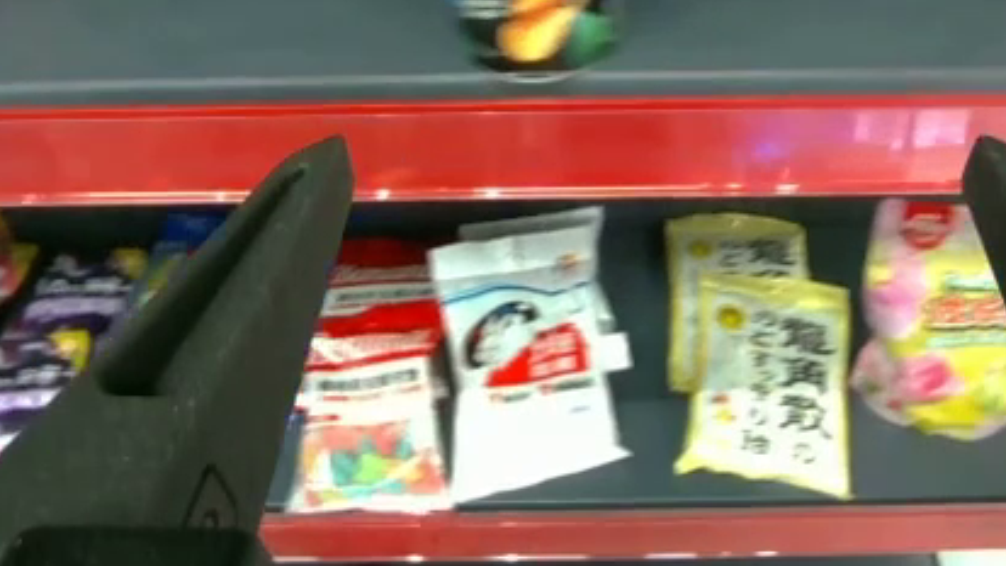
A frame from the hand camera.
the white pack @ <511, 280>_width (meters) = 0.12
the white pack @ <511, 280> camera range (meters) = 0.71
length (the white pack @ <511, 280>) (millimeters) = 211
